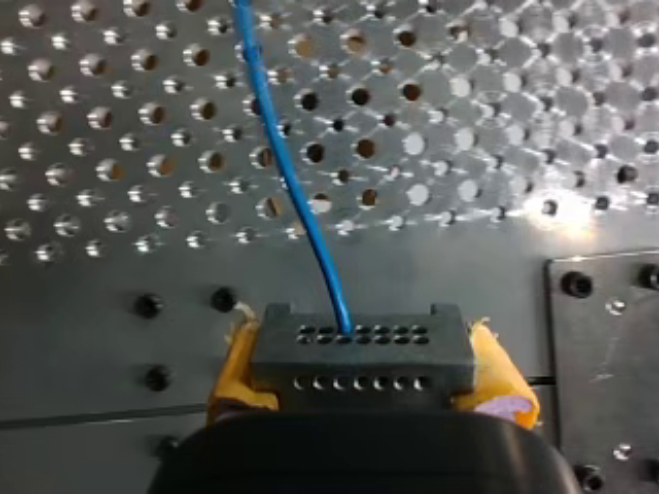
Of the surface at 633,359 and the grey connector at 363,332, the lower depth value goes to the grey connector at 363,332.
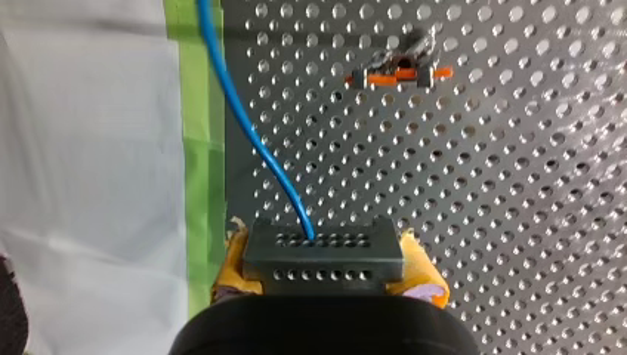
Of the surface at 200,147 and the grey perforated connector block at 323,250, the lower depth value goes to the grey perforated connector block at 323,250.
